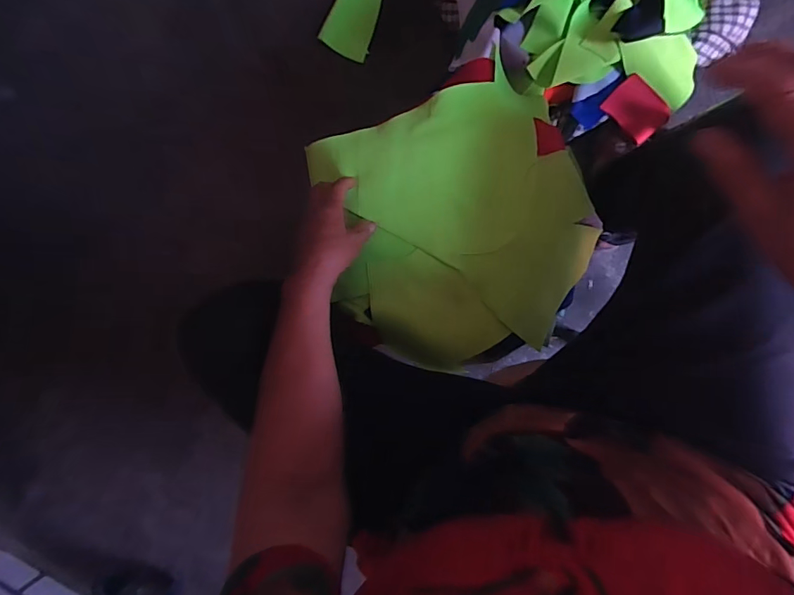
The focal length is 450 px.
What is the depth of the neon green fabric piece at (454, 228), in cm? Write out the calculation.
Opposite edges: (415, 106), (537, 348)
Real size ≈ 32.1 cm
Size in the image = √((537 - 415)² + (348 - 106)²) = 271 px
Distance from the camera = focal length × real size / size in the image = 450 × 32.1 / 271 = 53.3 cm
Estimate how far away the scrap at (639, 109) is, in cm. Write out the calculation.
Opposite edges: (615, 88), (656, 130)
Real size ≈ 9.1 cm
Size in the image = √((656 - 615)² + (130 - 88)²) = 59 px
Distance from the camera = focal length × real size / size in the image = 450 × 9.1 / 59 = 69.4 cm
